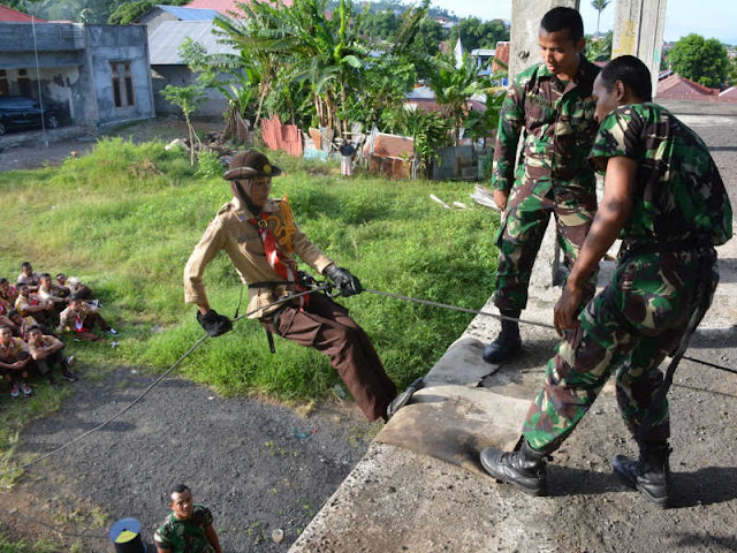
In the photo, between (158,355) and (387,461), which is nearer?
(387,461)

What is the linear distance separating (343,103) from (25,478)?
1089cm

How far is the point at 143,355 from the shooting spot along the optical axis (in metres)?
6.01

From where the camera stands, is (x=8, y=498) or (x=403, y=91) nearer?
(x=8, y=498)

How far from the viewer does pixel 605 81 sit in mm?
2773

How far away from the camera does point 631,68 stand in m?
2.71

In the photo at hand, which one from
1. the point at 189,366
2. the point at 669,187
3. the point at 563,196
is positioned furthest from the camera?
the point at 189,366

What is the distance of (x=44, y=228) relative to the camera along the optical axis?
381 inches

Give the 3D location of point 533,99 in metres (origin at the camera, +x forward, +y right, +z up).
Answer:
(4.02, 0.99, 1.06)

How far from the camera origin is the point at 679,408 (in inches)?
148

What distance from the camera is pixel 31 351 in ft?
18.1

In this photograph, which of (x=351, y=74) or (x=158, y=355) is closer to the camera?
(x=158, y=355)

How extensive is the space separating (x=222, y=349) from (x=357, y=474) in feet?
8.92

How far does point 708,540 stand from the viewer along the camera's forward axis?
108 inches

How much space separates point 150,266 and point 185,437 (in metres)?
3.62

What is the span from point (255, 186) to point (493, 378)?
189 cm

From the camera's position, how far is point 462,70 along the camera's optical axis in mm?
12844

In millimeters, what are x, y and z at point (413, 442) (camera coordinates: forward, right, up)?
(3385, 230, -840)

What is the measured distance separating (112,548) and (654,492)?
291cm

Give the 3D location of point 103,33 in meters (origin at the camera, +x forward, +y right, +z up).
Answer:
(21.27, -8.42, 7.69)

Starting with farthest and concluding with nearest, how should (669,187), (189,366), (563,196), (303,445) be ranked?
1. (189,366)
2. (303,445)
3. (563,196)
4. (669,187)

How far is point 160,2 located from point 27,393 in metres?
38.2

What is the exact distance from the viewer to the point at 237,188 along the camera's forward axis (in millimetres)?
4145
